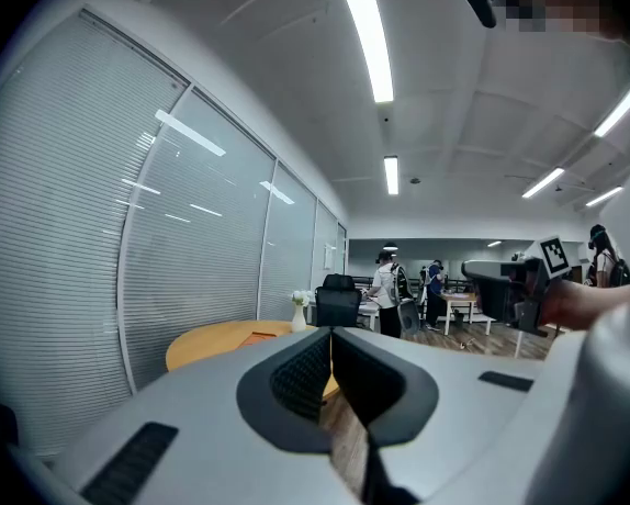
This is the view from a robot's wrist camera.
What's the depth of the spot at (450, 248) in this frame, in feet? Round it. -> 14 feet
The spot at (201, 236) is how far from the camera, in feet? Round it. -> 3 feet
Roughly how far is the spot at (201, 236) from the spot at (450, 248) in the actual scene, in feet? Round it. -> 20 feet
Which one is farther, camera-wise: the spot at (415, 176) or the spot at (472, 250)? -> The spot at (472, 250)
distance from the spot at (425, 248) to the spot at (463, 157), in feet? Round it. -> 10 feet
